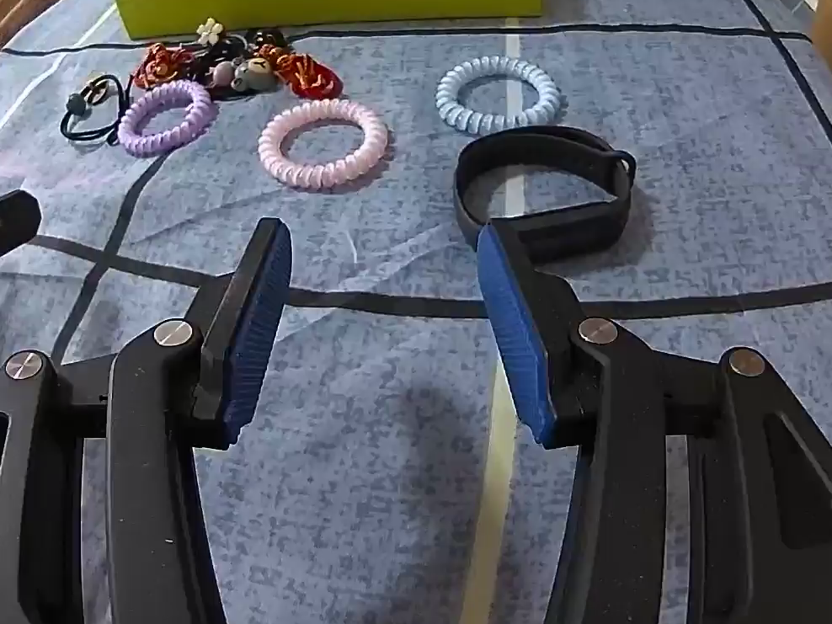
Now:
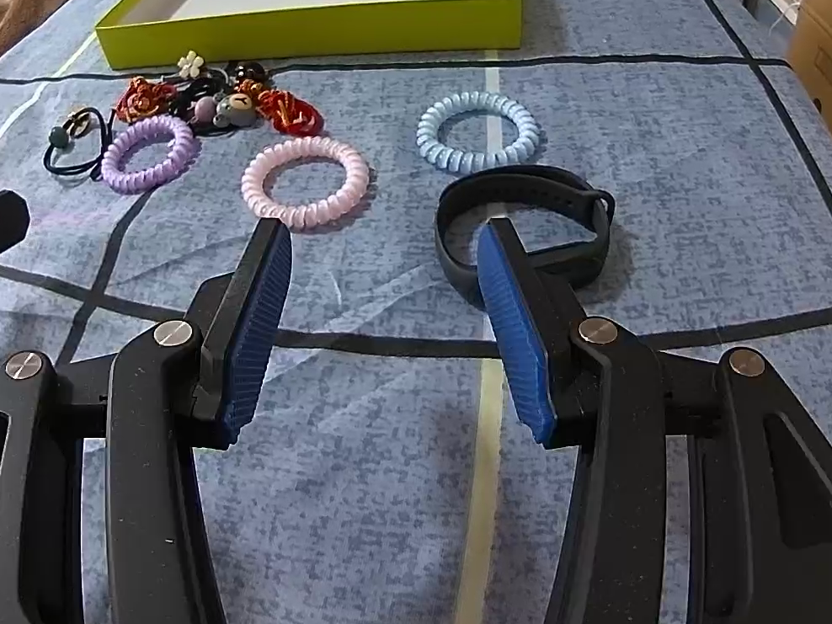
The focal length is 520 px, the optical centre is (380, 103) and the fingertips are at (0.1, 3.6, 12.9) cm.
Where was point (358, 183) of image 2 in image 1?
[377, 144]
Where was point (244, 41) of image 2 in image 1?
[264, 8]
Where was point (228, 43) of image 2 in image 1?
[248, 10]
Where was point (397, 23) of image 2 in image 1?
out of view
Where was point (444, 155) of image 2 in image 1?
[463, 117]
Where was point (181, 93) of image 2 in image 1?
[200, 58]
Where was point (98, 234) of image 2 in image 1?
[114, 195]
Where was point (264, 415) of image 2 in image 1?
[275, 375]
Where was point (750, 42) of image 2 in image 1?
[771, 16]
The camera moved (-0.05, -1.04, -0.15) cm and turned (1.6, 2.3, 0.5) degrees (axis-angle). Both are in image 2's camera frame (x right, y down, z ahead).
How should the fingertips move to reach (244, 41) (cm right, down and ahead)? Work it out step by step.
In image 1: (264, 8)
Lens distortion: small
Corrected for the turn = (264, 8) rotated by (-1.6, -2.3, -0.5) degrees = (242, 23)
Parallax in y = 23 - 41 = -18 px
Pixels from centre = 23 - 103 = -80 px
Depth = (focal length × move down - pixels from centre × move ahead) / parallax = (520 × (-1.04) - (-80) × (-0.15)) / (-18) = (-540.8 - 12) / (-18) = -552.8 / (-18) = 30.7 cm
Right of the camera ≈ -8.3 cm
Down from the camera ≈ -3.8 cm
Offset = (right, down, depth) - fingertips = (-8.3, -3.8, 30.7) - (0.1, 3.6, 12.9) = (-8.4, -7.4, 17.8) cm
If I closed now, would that point be between the fingertips? no
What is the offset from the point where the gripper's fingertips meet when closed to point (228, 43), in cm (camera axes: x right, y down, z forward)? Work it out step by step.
In image 1: (248, 10)
Lens distortion: small
Corrected for the turn = (248, 10) rotated by (-1.6, -2.3, -0.5) degrees = (225, 25)
Parallax in y = 25 - 43 = -18 px
Pixels from centre = 25 - 103 = -78 px
Depth = (focal length × move down - pixels from centre × move ahead) / parallax = (520 × (-1.04) - (-78) × (-0.15)) / (-18) = (-540.8 - 11.7) / (-18) = -552.5 / (-18) = 30.7 cm
Right of the camera ≈ -9.3 cm
Down from the camera ≈ -3.7 cm
Offset = (right, down, depth) - fingertips = (-9.3, -3.7, 30.7) - (0.1, 3.6, 12.9) = (-9.4, -7.3, 17.8) cm
If I closed now, would that point be between the fingertips? no
